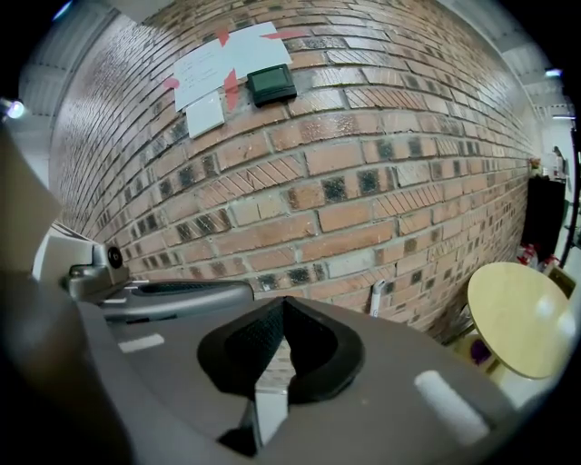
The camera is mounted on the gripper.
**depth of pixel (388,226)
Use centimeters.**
28.2 cm

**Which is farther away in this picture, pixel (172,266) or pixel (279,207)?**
pixel (172,266)

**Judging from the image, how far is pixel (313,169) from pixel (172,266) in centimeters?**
47.7 cm

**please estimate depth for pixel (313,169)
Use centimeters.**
25.4 cm

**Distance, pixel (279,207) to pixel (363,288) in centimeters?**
30.8 cm

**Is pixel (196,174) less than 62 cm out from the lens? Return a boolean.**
true

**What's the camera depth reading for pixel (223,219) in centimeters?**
29.0 cm

